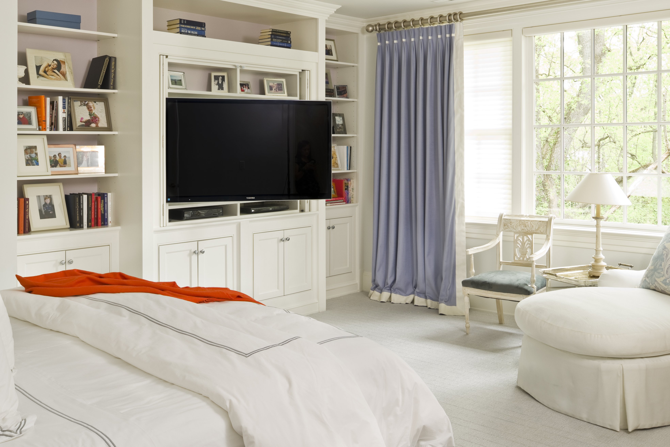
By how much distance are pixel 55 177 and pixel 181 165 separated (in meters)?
0.78

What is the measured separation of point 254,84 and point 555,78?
2.38m

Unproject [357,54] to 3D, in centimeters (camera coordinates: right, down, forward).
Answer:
(21, -157, 536)

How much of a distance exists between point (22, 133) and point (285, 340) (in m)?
2.47

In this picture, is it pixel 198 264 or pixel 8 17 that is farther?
pixel 198 264

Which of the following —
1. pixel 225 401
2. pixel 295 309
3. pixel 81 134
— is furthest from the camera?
pixel 295 309

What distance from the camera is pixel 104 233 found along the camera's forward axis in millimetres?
3723

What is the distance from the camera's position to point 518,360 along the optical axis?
11.9 feet

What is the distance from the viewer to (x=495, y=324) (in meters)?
4.43

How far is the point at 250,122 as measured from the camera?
410 cm

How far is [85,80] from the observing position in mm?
3814

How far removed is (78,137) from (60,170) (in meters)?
0.34

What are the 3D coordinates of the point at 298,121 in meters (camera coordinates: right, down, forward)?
(-0.27, -0.76, 4.28)

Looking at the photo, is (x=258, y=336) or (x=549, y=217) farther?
(x=549, y=217)

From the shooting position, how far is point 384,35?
5.10 meters

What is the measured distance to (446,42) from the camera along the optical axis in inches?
187

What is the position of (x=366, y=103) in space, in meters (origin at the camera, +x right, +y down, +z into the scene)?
(0.29, -1.13, 5.41)

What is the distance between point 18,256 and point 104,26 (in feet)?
5.33

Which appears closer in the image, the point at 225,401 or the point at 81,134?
the point at 225,401

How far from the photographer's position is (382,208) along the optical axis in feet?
17.0

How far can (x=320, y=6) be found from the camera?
14.9 ft

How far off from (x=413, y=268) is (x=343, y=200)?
3.00 ft

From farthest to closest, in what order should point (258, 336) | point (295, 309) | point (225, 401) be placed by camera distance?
point (295, 309)
point (258, 336)
point (225, 401)
